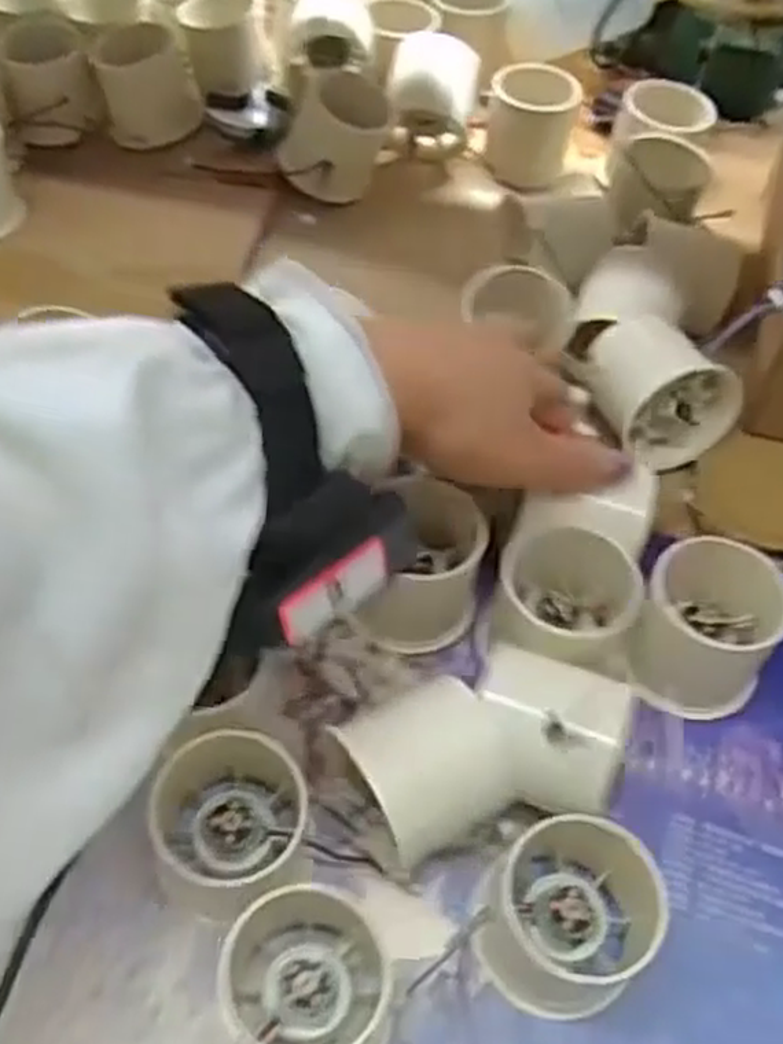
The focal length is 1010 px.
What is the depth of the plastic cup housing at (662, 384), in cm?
46.9
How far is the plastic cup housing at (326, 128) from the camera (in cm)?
57.6
